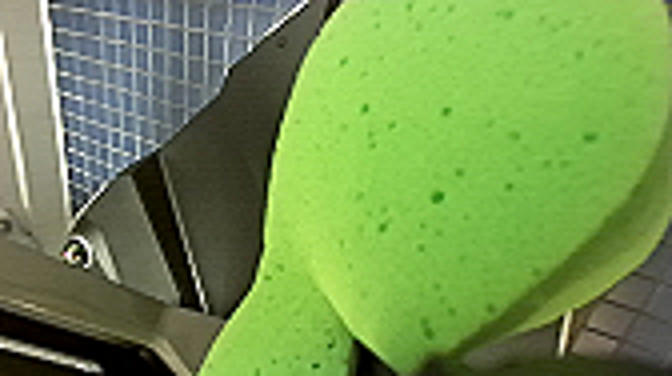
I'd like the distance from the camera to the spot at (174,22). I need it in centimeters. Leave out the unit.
69.6
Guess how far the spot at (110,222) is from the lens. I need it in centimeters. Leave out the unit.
49.2
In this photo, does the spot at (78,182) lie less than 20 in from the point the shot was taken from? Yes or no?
No
